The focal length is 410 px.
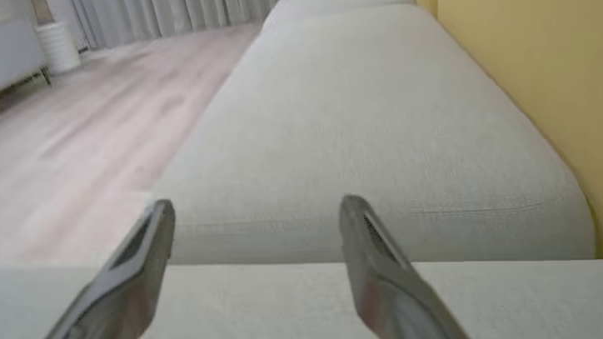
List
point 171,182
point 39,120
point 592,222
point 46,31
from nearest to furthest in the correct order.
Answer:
point 592,222 < point 171,182 < point 39,120 < point 46,31

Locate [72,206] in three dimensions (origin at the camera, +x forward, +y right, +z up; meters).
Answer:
(1.238, -0.733, -0.117)

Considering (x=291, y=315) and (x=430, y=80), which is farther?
(x=430, y=80)

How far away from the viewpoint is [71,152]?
1.609 metres

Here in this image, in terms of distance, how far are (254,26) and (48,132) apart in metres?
1.896

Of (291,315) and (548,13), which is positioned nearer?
(291,315)

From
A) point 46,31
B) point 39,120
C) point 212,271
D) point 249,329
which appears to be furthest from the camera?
point 46,31

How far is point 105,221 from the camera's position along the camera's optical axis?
1135 mm

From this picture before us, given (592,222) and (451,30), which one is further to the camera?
(451,30)

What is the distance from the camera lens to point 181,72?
8.033ft

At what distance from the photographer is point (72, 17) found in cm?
342.9

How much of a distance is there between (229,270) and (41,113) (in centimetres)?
230.4

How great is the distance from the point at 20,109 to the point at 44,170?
3.655 ft

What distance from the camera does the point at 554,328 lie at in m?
0.284

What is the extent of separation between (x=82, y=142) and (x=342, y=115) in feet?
4.778

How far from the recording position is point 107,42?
3.583 metres

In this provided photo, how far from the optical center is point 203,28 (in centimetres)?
350.3

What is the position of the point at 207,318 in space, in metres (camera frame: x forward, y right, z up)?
(0.320, -0.075, -0.120)

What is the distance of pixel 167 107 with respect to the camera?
1928mm

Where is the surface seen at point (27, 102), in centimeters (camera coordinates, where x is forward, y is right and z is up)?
(240.3, -172.2, 42.4)

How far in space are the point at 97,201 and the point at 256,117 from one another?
819mm

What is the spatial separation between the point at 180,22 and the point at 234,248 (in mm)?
3433

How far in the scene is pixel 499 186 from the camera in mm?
481
